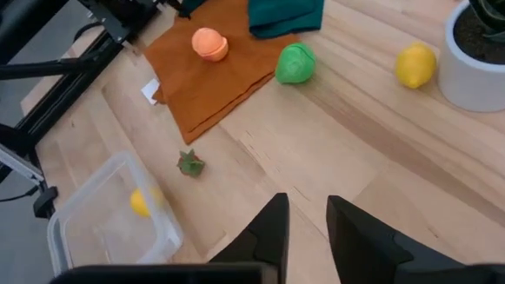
Prompt: Of the green fruit seen at (296, 61) or the yellow lemon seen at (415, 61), which one would someone be wrong to call the one on the left in this photo?
Response: the yellow lemon

Prompt: If the box drawn around the green fruit seen at (296, 61) is expanded until it covers the yellow lemon too, which vertical edge of the box stays where it was, the right or left one?
Response: left

